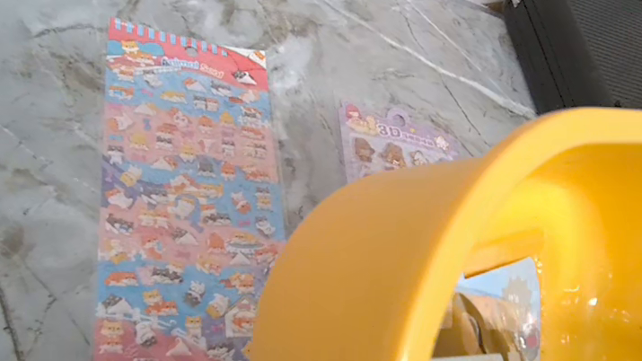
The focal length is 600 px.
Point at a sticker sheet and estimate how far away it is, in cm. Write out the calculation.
Position in the image: (190, 228)
Edge pixels: (101, 212), (283, 219)
Apparent span = sqrt((283 - 101)^2 + (219 - 212)^2) = 182 px
Physical span: about 9.1 cm
Distance = focal length * physical span / apparent span = 600 * 9.1 / 182 = 30.0 cm
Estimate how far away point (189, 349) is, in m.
0.279
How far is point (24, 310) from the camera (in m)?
0.256
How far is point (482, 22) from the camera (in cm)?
54.4
